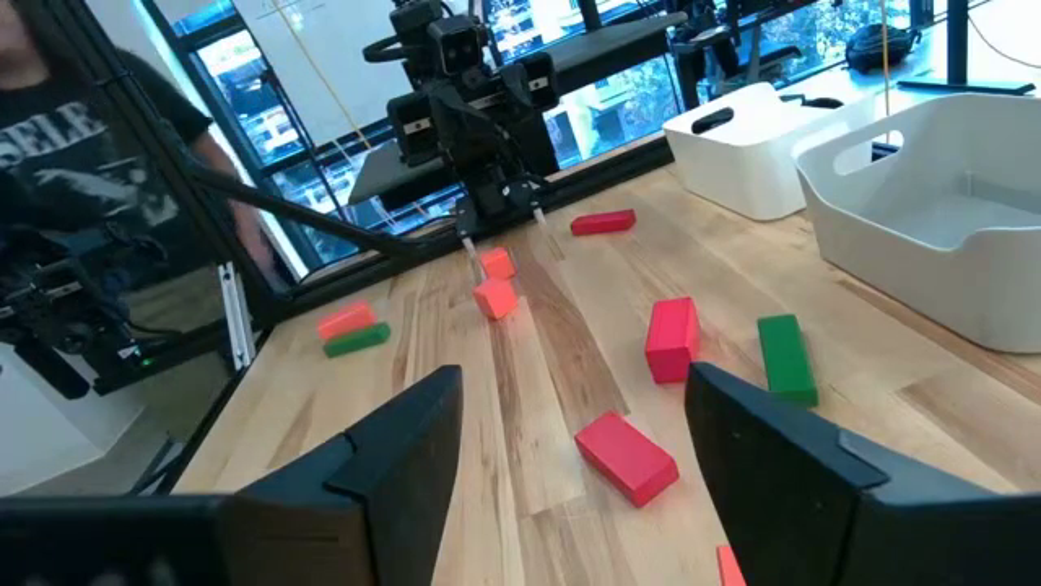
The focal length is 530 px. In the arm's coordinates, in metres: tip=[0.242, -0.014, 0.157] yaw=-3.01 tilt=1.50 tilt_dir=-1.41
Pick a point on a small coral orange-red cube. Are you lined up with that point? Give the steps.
Small coral orange-red cube: at (493, 293)
Going straight down, the gripper lands: below the image
Offset right in the image ≈ -0.101 m
Offset up in the image ≈ 0.386 m
Image right, in the arm's axes = (cos(yaw), sin(yaw)) = (cos(-3.01), sin(-3.01)) = (-0.991, -0.131)
Image up, in the arm's axes = (-sin(yaw), cos(yaw)) = (0.131, -0.991)
Move = offset right · image right + offset up · image up = -0.101 · (-0.991, -0.131) + 0.386 · (0.131, -0.991) = (0.151, -0.369) m
Goal = tip + move = (0.242, -0.014) + (0.151, -0.369) = (0.393, -0.383) m
Distance to move = √(0.151² + (-0.369)²) = 0.399 m
Lined up (within 0.02 m)? 0.399 ≥ 0.02, so no
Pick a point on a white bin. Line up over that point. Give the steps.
White bin: at (736, 165)
Going straight down, the gripper lands: below the image
Offset right in the image ≈ 0.157 m
Offset up in the image ≈ 0.410 m
Image right, in the arm's axes = (cos(yaw), sin(yaw)) = (cos(-3.01), sin(-3.01)) = (-0.991, -0.131)
Image up, in the arm's axes = (-sin(yaw), cos(yaw)) = (0.131, -0.991)
Move = offset right · image right + offset up · image up = 0.157 · (-0.991, -0.131) + 0.410 · (0.131, -0.991) = (-0.102, -0.427) m
Goal = tip + move = (0.242, -0.014) + (-0.102, -0.427) = (0.140, -0.441) m
Distance to move = √((-0.102)² + (-0.427)²) = 0.439 m
Already lined up (within 0.02 m)? 0.439 ≥ 0.02, so no
